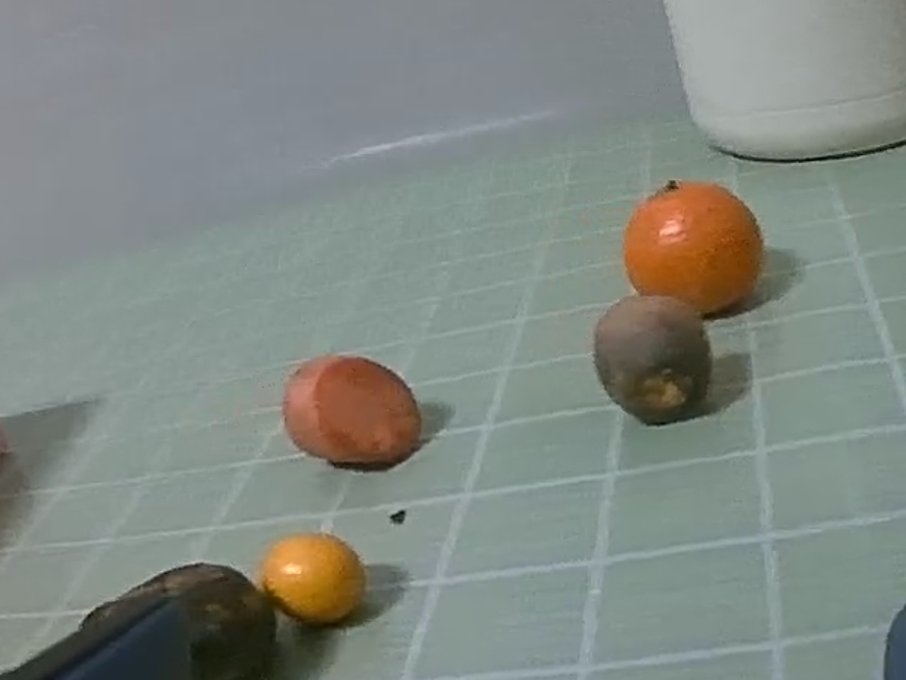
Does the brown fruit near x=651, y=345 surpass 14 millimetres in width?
Yes.
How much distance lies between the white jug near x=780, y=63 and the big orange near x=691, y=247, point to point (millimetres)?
135 millimetres.
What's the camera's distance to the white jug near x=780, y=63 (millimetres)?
402 millimetres.
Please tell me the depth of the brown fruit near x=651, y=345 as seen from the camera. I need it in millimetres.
263 millimetres.
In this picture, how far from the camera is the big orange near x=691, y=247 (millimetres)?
307 millimetres.
